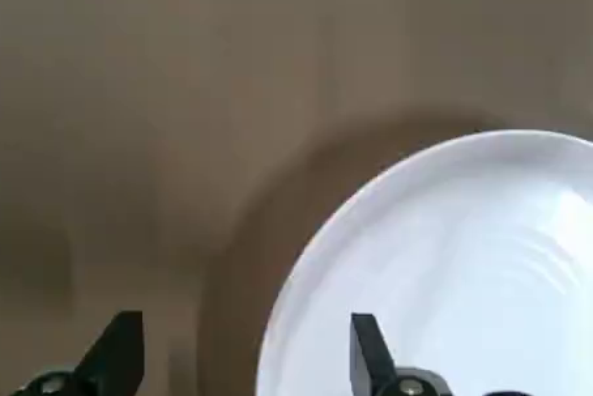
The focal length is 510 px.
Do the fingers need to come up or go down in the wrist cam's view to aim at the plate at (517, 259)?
up
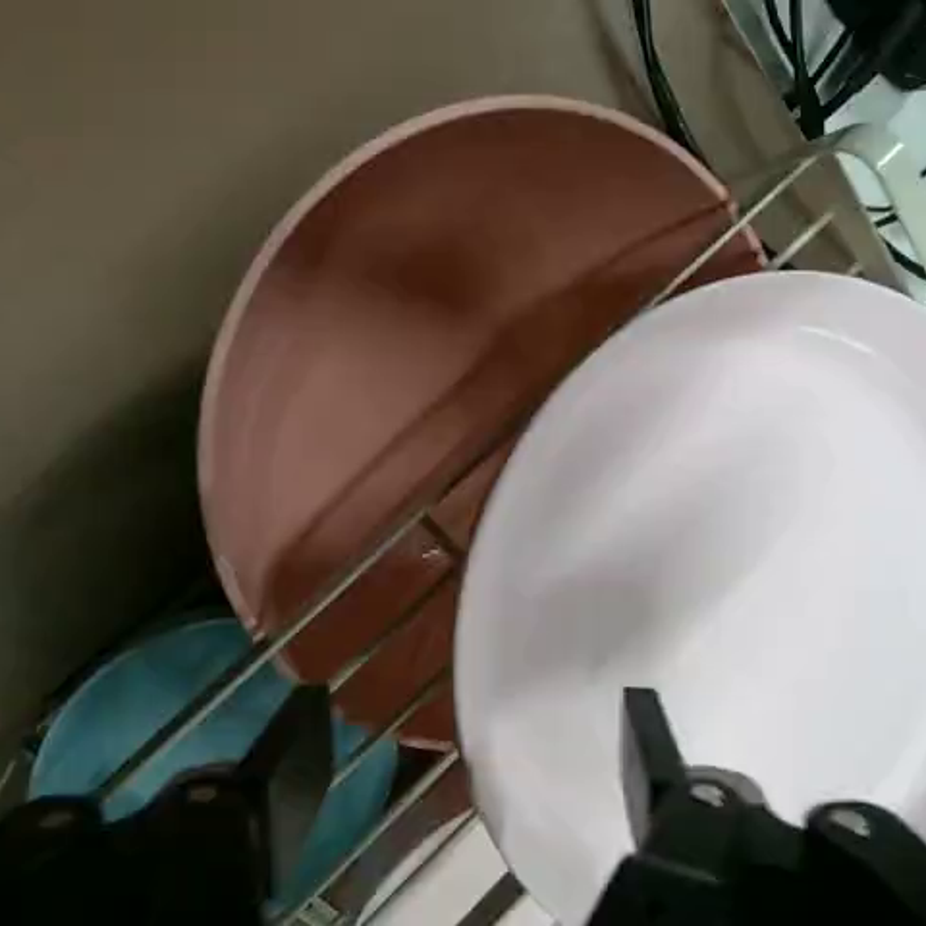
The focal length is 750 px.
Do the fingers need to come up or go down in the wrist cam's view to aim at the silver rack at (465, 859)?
down
